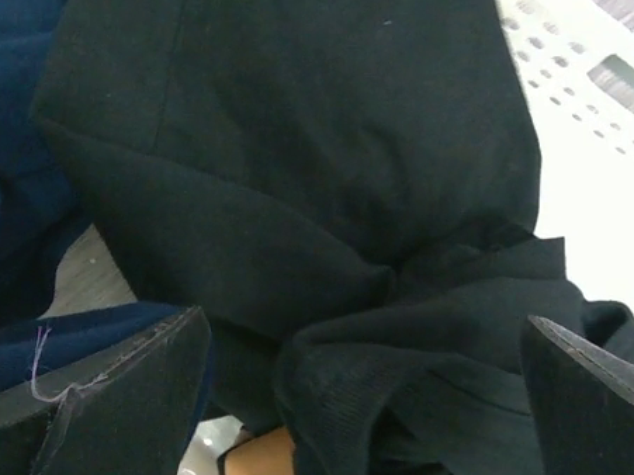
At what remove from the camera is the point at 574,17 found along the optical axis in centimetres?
22.0

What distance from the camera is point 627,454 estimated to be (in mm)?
82

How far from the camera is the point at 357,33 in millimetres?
207

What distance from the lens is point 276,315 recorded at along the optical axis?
0.682 ft

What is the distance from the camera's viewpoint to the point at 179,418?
131mm

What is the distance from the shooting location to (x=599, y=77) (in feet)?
0.790

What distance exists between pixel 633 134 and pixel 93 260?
0.285 metres

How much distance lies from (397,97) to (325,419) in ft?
0.390

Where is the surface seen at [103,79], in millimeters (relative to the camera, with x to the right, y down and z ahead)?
(-69, -52, 189)

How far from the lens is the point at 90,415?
90mm

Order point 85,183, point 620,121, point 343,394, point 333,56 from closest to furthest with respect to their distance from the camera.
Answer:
point 343,394 → point 85,183 → point 333,56 → point 620,121

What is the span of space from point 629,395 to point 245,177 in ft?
0.503

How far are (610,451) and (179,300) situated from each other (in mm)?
147

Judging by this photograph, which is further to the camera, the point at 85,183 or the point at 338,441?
the point at 85,183

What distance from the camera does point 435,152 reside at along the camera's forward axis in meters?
0.217

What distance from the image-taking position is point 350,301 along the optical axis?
0.214 meters

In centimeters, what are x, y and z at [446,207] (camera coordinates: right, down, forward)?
(5.5, -1.3, 23.1)

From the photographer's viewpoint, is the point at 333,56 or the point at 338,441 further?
the point at 333,56

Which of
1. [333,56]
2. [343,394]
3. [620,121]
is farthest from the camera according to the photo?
[620,121]

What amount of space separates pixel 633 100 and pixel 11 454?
0.264 meters

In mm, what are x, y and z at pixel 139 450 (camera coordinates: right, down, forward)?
(-34, 42, 109)

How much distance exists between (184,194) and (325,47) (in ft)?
0.243

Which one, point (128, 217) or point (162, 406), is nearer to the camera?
point (162, 406)
